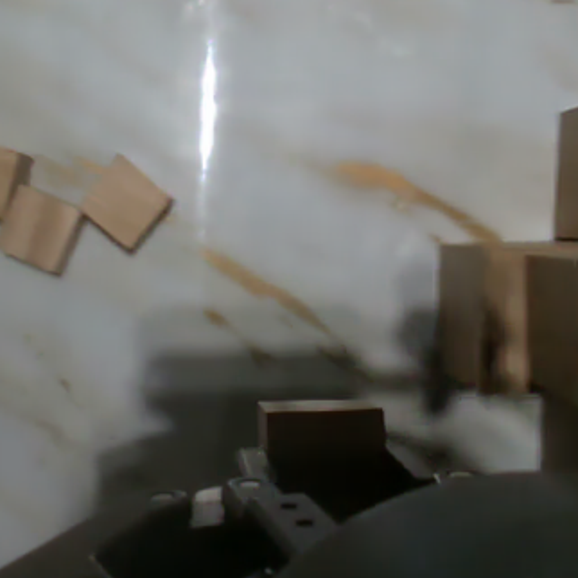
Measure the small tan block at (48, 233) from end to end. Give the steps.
Real span: about 3.2 cm
Endpoints: (5, 215), (75, 244)
Span in the image = sqrt((75 - 5)^2 + (244 - 215)^2) = 76 px
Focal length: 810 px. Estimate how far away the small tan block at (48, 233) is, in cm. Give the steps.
Depth = focal length * real span / span in the image = 810 * 3.2 / 76 = 34.1 cm
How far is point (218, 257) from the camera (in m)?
0.376
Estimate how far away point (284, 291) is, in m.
0.377
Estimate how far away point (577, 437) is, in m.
0.346
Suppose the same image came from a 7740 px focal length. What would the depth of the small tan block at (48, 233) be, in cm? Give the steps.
Depth = focal length * real span / span in the image = 7740 * 3.2 / 76 = 325.9 cm
